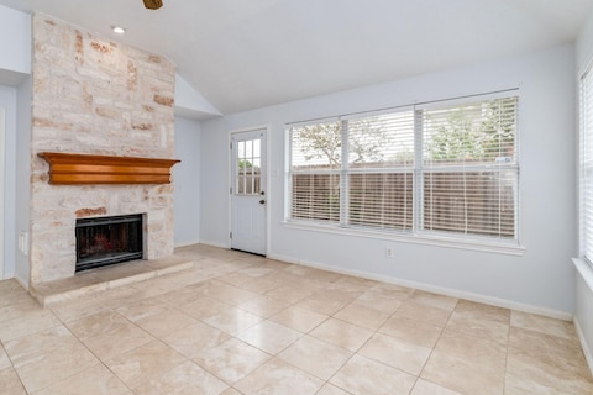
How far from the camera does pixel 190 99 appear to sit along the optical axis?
4.91 meters

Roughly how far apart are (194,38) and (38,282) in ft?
10.7

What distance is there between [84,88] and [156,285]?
2.45 meters

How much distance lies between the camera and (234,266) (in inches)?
180

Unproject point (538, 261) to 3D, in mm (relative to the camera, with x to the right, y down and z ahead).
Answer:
(2181, 565, 3278)

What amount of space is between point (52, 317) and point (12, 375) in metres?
0.87

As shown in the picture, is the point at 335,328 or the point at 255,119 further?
the point at 255,119

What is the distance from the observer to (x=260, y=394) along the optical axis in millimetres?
1922

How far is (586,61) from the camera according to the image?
8.40ft

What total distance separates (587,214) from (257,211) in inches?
151

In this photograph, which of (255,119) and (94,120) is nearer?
(94,120)

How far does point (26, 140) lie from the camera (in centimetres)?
312

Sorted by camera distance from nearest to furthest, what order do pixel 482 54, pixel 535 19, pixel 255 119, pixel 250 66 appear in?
1. pixel 535 19
2. pixel 482 54
3. pixel 250 66
4. pixel 255 119

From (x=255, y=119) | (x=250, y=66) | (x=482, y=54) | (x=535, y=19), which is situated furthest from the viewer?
(x=255, y=119)

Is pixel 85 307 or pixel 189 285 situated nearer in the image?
pixel 85 307

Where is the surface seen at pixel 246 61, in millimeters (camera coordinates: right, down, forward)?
(-670, -1786, 3990)

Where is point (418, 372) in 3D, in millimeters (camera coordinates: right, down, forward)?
(769, 1130, 2278)

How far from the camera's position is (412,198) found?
3.90 meters

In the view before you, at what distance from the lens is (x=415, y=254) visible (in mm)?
3875

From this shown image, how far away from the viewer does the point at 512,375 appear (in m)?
2.31

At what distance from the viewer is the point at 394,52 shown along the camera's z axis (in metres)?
3.44

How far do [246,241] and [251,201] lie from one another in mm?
689

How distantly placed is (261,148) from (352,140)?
5.17ft
